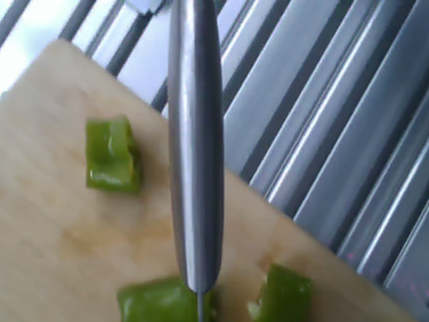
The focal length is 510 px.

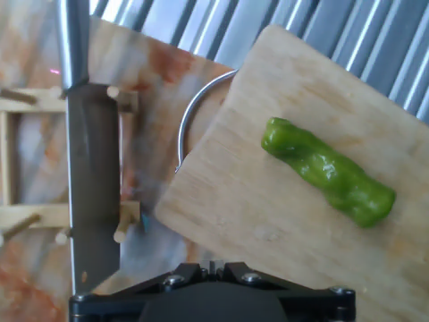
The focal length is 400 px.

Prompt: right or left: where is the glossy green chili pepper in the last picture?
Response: Right

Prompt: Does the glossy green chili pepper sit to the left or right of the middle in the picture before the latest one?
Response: Left

